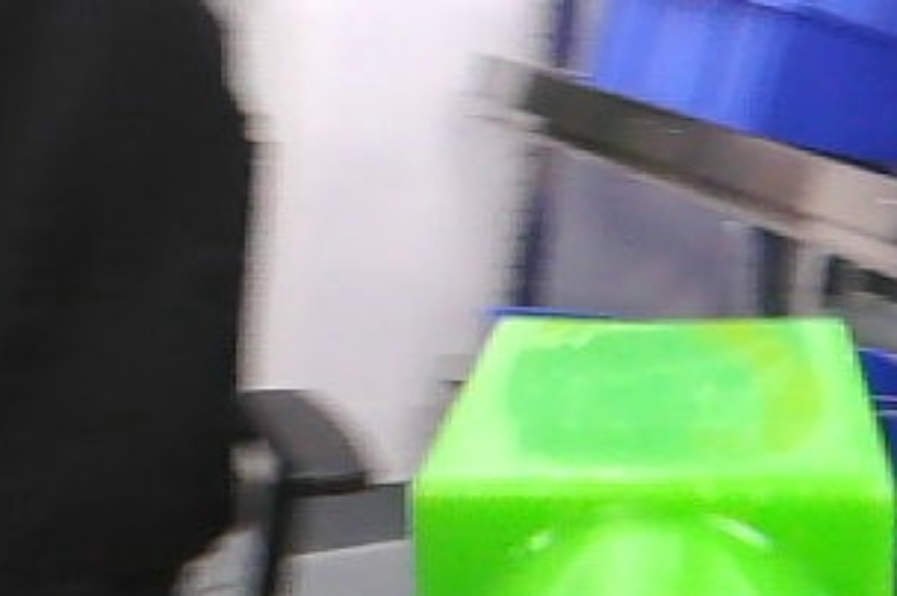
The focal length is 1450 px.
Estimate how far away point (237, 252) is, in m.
1.39
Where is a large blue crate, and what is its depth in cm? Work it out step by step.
Location: (771, 66)
Edges: (765, 134), (798, 2)
Apparent size = √((798 − 765)² + (134 − 2)²) = 136 px
Real size ≈ 16.4 cm
Depth = focal length × real size ÷ apparent size = 1450 × 16.4 ÷ 136 = 174.9 cm
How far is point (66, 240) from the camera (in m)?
1.34
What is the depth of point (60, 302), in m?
1.31
